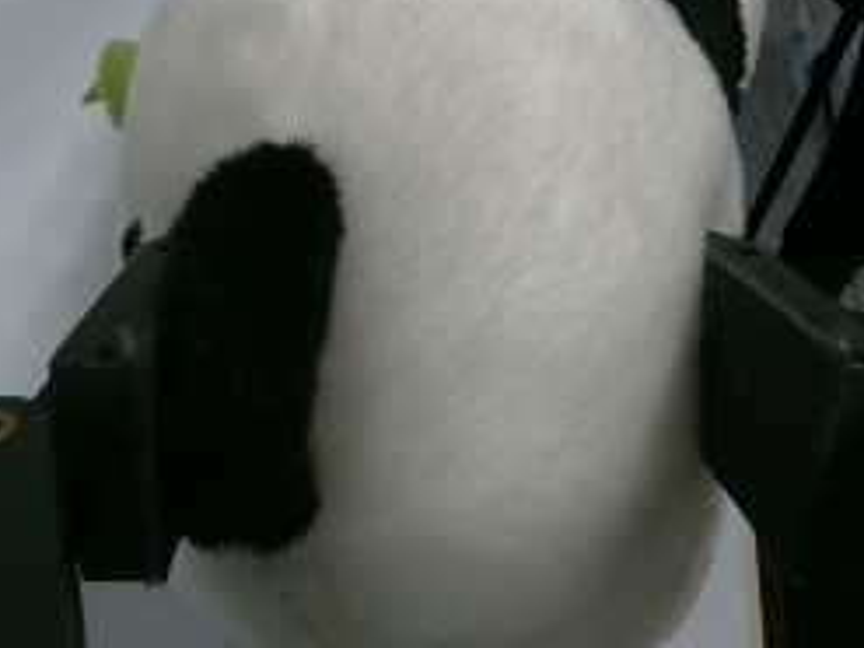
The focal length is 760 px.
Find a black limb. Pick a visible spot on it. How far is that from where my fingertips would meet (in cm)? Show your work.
Where the fingertips would meet: at (442, 278), depth ≈ 11.4 cm
Black limb: at (239, 334), depth ≈ 7.5 cm
Forward = object depth - fingertip depth = 7.5 - 11.4 = -3.9 cm
Right of the fingertips ≈ -2.3 cm
Down from the fingertips ≈ 0.3 cm
Total distance = √(forward² + right² + down²) = √((-3.9)² + (-2.3)² + 0.3²) = 4.5 cm
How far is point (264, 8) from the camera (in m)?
0.106
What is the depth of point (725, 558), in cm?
20.3
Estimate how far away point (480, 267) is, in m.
0.078
